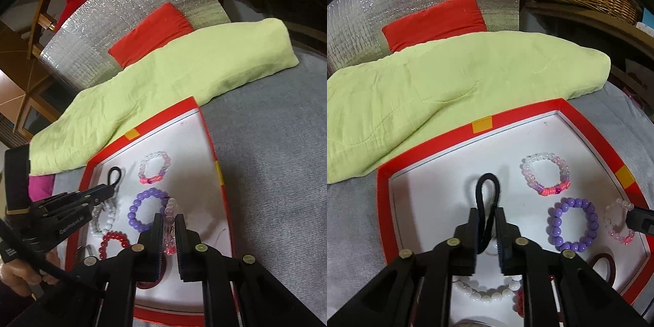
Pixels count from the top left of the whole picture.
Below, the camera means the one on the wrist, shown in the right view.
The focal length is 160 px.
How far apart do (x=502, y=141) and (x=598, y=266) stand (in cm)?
18.2

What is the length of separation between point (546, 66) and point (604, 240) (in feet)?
0.86

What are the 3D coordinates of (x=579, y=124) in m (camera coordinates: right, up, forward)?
(0.123, 0.055, 0.185)

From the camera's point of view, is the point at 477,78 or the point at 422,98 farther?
the point at 477,78

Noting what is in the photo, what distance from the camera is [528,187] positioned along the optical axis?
0.503 feet

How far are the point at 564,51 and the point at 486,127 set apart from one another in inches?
9.19

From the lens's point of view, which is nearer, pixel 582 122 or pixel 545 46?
pixel 582 122

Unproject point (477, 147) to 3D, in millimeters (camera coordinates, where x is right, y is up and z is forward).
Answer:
(-16, 20, 183)

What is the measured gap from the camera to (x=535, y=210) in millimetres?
139

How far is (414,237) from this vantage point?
13.0 cm

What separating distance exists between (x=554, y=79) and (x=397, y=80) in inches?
9.45

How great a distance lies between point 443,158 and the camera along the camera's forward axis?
0.18 metres

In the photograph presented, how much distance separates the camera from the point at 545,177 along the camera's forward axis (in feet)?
0.52

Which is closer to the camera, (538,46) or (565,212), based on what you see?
(565,212)

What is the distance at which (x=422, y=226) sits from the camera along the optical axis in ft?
0.45

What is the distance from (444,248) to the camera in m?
0.07

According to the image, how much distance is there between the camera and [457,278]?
0.352ft
